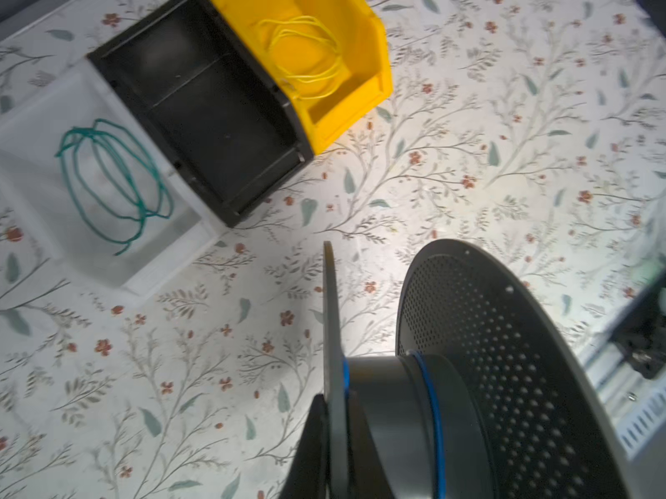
Please report the distance between the lens and point (603, 120). Answer: about 15.2 inches
Please report the distance between the lens and point (383, 414). Answer: about 4.7 inches
Please report the distance between the lens and point (279, 81). Answer: about 10.5 inches
Please report the distance between the lens and point (24, 145). Answer: about 10.1 inches
Please report the distance between the lens and point (359, 468). Answer: about 2.5 inches
Please report the distance between the lens and point (463, 94). Answer: about 14.6 inches
